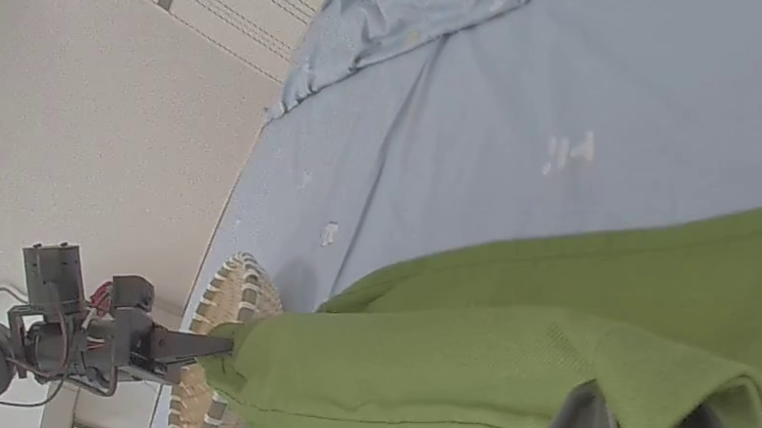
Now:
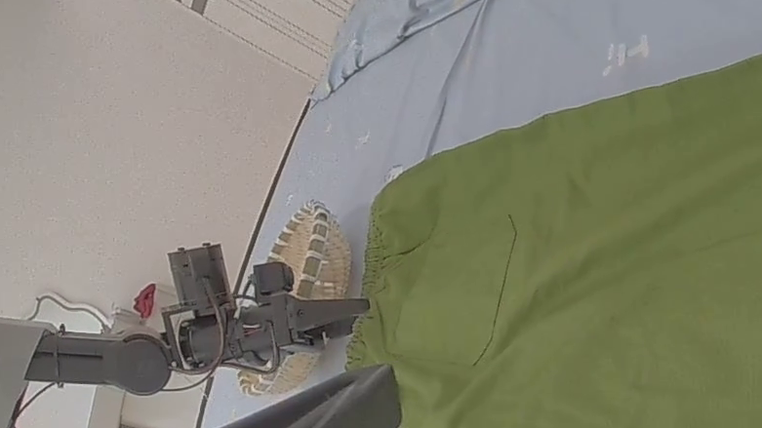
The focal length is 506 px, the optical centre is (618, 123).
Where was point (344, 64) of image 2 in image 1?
[298, 86]
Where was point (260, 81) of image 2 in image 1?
[225, 82]
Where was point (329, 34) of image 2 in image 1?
[295, 40]
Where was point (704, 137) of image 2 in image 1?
[643, 293]
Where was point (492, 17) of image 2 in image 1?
[440, 67]
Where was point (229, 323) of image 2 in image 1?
moved
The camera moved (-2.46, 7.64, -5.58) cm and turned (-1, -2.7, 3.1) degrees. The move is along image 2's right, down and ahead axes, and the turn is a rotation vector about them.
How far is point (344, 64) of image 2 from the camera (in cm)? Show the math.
Same point in image 1: (298, 86)
Lens distortion: too large to triangulate
Estimated depth ~ 107.8 cm
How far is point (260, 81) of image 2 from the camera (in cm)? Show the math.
Same point in image 1: (225, 82)
Lens distortion: too large to triangulate
Estimated depth ~ 225.6 cm
